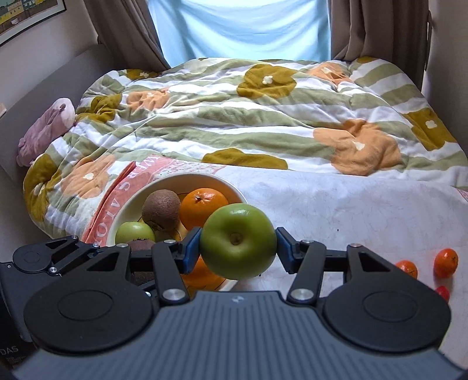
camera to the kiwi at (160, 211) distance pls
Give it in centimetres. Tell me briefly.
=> Seen from the camera, the kiwi at (160, 211) lies at a depth of 26.4 cm.
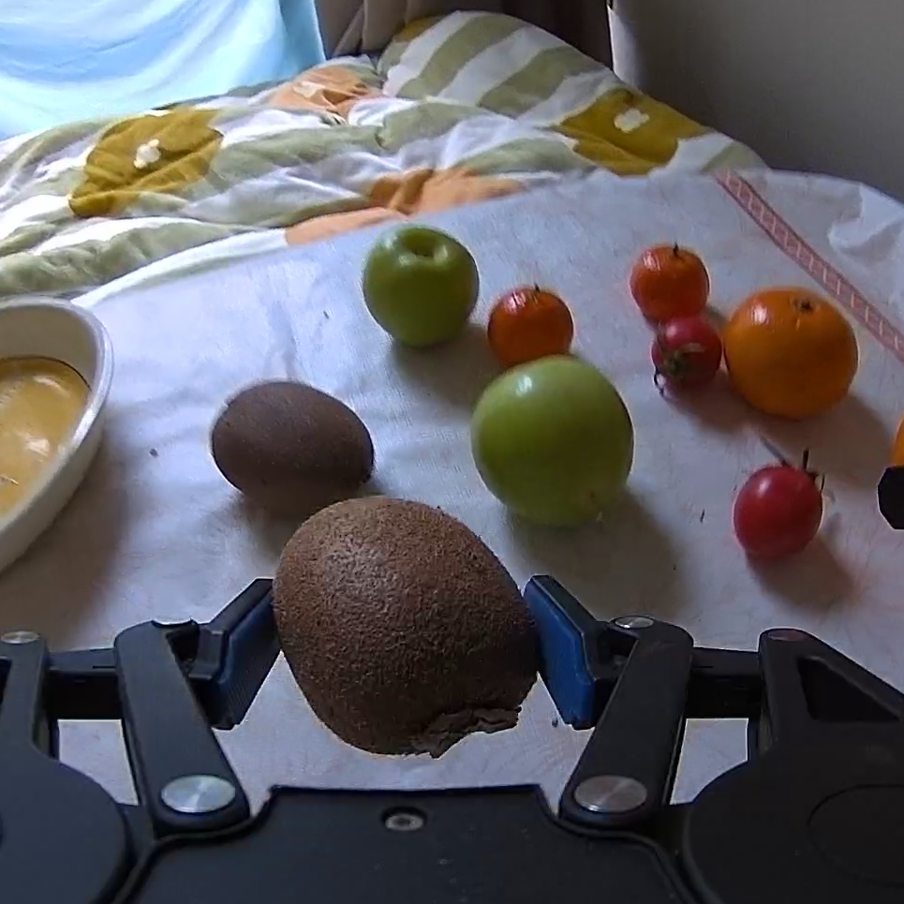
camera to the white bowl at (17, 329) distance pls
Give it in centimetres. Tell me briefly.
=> Seen from the camera, the white bowl at (17, 329) lies at a depth of 34.3 cm.
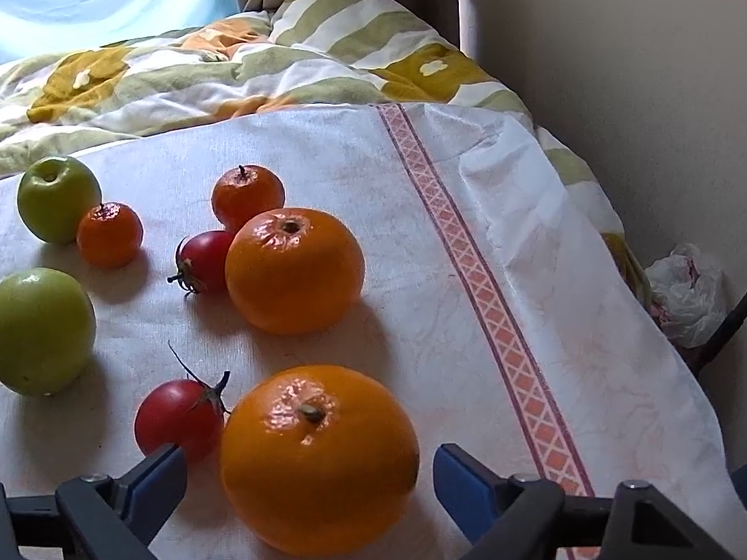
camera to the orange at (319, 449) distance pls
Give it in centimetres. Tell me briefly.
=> Seen from the camera, the orange at (319, 449) lies at a depth of 13.2 cm.
